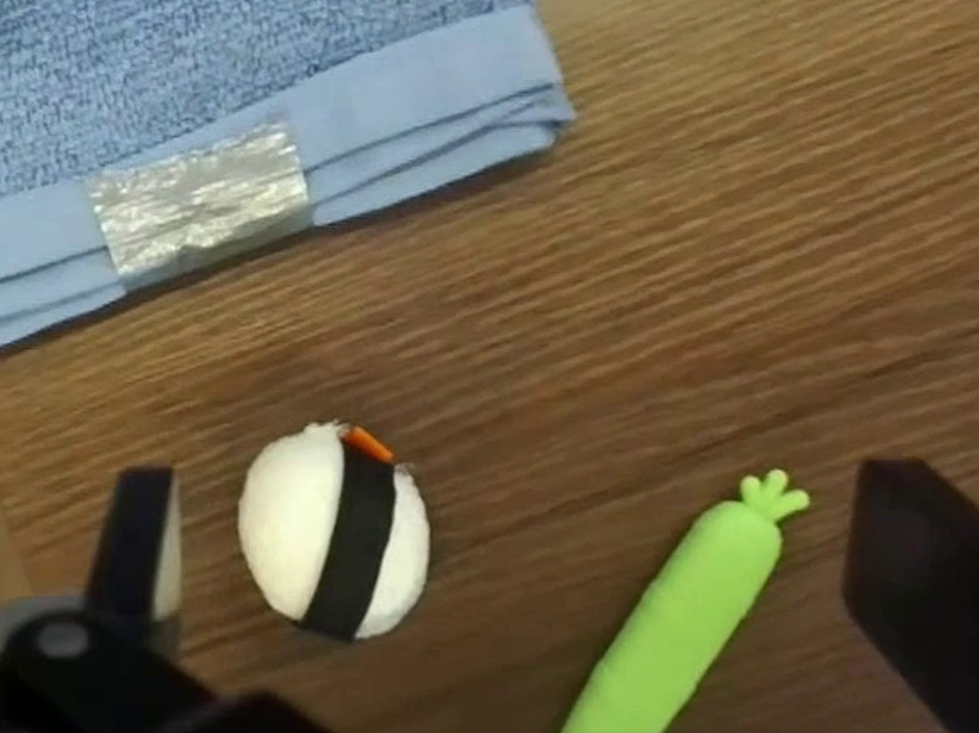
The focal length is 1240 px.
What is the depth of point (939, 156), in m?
0.30
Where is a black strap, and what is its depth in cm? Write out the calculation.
Location: (340, 604)
Edges: (330, 633), (373, 457)
Span in pixels = √((373 − 330)² + (633 − 457)²) = 181 px
Actual span ≈ 4.0 cm
Distance from the camera = focal length × actual span ÷ span in pixels = 1240 × 4.0 ÷ 181 = 27.4 cm
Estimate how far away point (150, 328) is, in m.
0.31
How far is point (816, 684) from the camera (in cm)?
31.1
